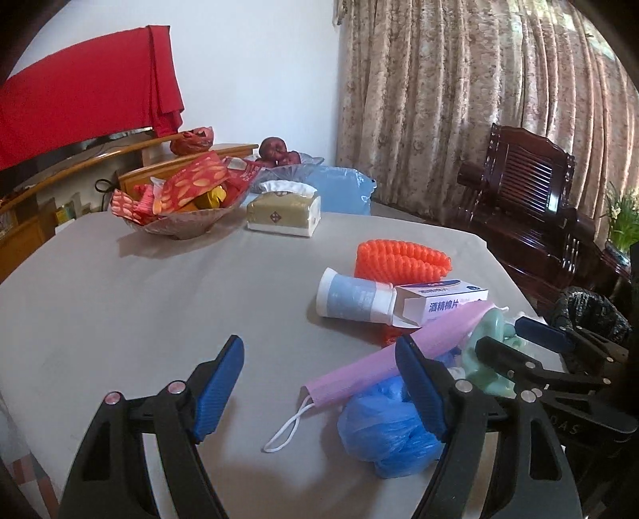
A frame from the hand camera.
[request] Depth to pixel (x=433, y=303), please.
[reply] 21.0cm
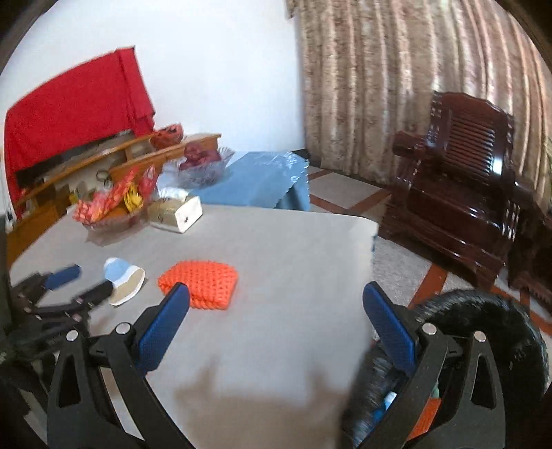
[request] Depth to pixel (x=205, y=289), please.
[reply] 25.5cm
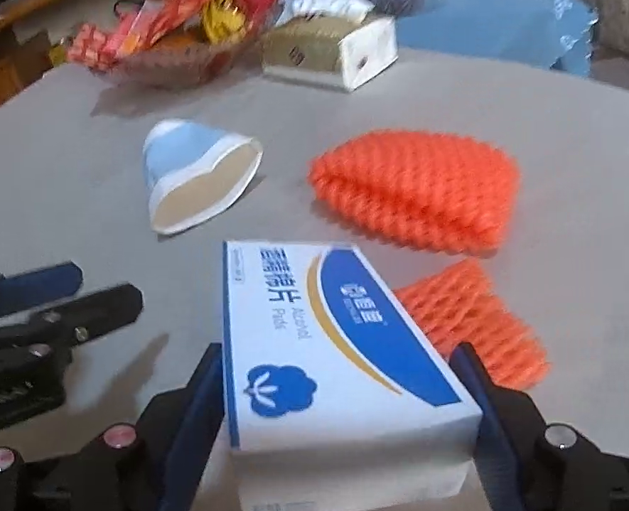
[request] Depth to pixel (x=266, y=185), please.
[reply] 30.1cm
